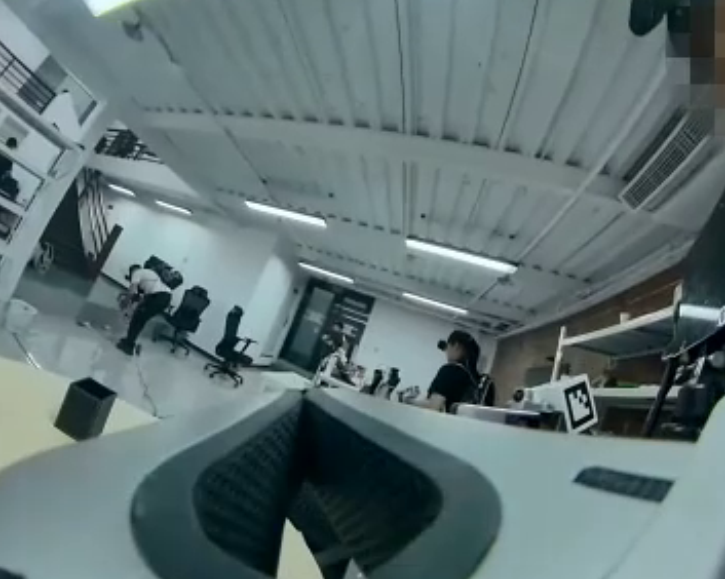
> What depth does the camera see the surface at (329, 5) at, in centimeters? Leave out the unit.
132.2
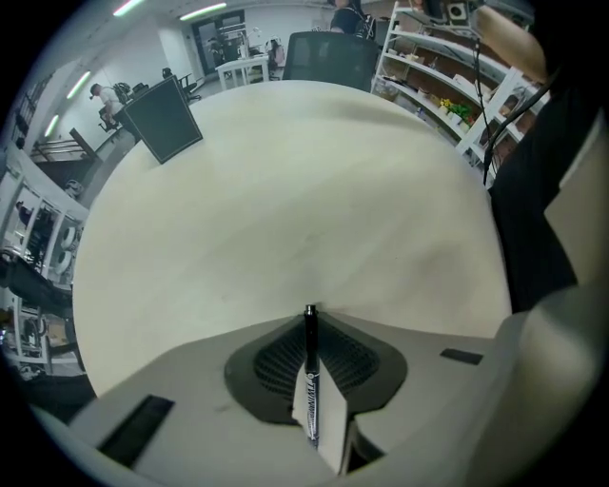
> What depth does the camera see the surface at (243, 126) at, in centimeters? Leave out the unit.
20.6
